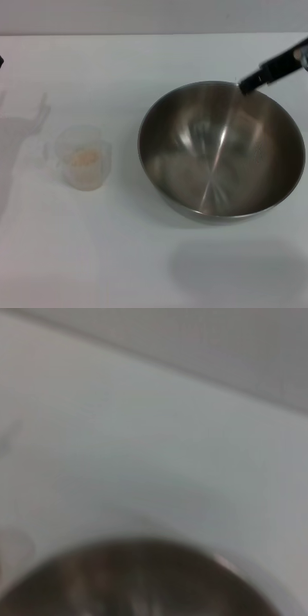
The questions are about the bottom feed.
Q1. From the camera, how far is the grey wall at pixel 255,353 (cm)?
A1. 35.8 centimetres.

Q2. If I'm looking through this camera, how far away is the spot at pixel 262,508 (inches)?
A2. Somewhere near 12.6 inches.

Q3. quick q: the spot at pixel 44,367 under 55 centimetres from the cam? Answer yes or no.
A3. Yes

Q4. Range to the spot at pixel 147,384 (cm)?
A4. Maybe 39.5 centimetres.

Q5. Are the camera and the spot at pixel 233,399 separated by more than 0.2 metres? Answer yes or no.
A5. Yes

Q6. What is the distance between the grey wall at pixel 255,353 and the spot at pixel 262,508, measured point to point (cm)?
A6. The distance is about 14.5 centimetres.

